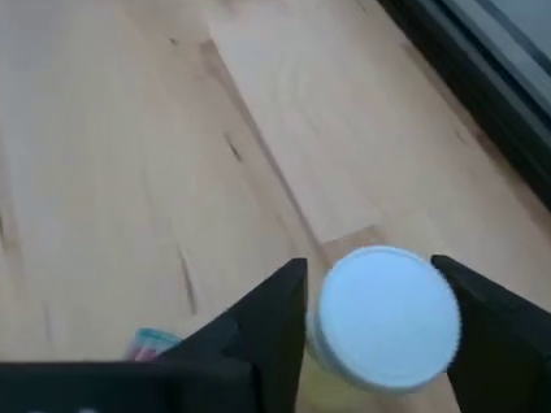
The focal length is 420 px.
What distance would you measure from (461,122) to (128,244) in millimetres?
145

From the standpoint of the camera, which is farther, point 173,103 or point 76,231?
point 173,103

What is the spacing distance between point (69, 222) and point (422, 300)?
0.117 meters

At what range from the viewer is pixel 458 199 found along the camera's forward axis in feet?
0.519

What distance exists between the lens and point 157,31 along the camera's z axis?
0.193 m

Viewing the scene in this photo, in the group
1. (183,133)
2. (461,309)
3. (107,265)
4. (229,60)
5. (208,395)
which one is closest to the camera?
(208,395)

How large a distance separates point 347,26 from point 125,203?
138 mm

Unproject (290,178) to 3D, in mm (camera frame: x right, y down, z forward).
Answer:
(6, -10, 158)

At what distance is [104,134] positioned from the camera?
162mm

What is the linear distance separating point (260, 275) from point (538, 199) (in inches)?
4.67

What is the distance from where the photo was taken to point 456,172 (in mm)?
165

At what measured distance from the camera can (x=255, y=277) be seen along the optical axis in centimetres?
13.7

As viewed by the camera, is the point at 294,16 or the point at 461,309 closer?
the point at 461,309

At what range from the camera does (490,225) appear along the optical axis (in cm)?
15.3

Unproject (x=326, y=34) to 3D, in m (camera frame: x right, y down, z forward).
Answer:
(0.025, -0.084, 0.202)

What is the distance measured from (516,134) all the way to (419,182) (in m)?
0.054

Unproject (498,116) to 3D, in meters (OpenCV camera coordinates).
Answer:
(0.100, -0.041, 0.177)

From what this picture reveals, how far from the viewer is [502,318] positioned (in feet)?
0.213

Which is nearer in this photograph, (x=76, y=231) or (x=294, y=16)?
(x=76, y=231)

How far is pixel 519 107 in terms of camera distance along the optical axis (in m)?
0.170

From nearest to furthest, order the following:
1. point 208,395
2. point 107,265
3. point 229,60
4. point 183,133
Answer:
point 208,395 < point 107,265 < point 183,133 < point 229,60

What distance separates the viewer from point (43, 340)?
0.408 ft

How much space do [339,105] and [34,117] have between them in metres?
0.117
